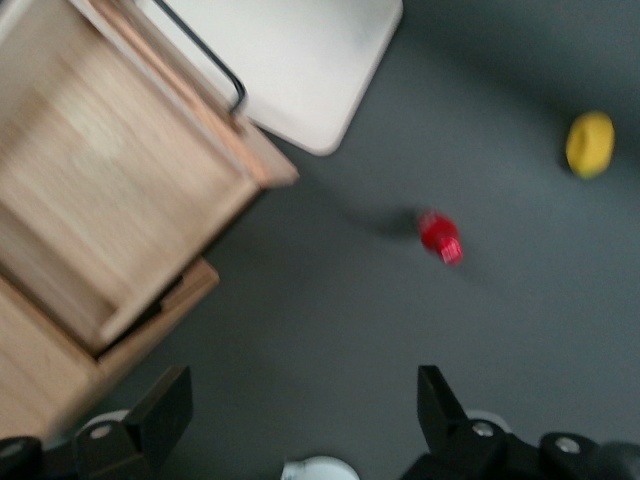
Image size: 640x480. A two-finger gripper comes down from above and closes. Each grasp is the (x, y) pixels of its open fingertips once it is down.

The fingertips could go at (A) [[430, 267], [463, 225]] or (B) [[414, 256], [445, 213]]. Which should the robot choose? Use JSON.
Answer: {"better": "A", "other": "slips"}

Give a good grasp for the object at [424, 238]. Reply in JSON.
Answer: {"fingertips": [[426, 265], [466, 226]]}

